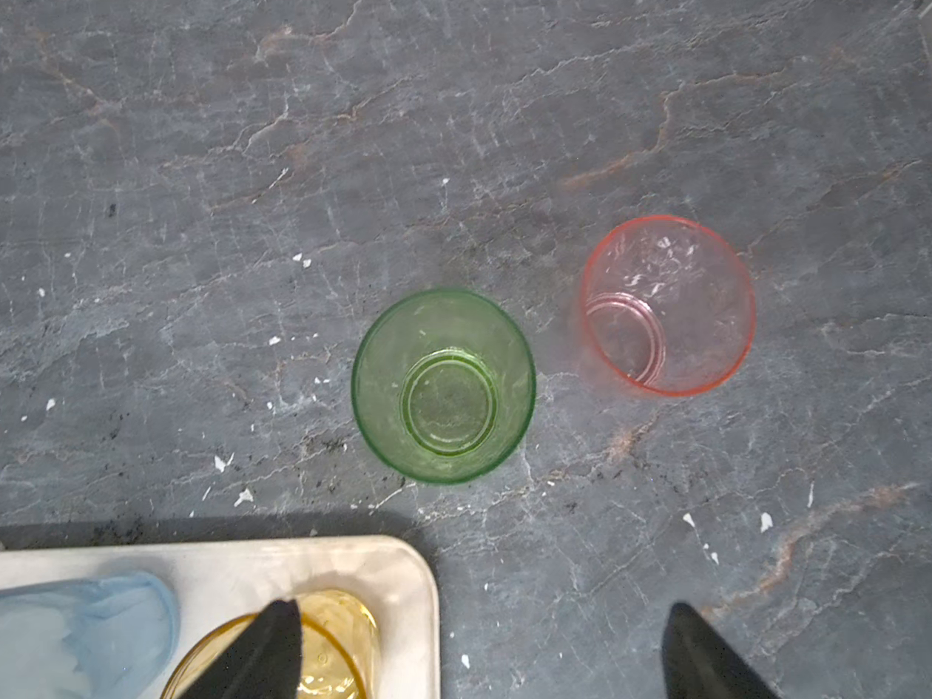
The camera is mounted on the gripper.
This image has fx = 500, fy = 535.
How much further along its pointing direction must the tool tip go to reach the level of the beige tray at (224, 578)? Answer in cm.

Approx. 13.4 centimeters.

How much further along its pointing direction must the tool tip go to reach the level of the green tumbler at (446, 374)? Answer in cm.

Approx. 21.2 centimeters.

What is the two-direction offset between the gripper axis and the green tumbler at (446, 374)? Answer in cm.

Left: 2.8 centimeters, down: 7.2 centimeters.

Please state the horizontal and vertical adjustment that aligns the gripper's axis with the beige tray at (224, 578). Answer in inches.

Left: 6.0 inches, down: 6.0 inches.

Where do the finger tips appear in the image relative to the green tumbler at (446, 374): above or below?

Below.

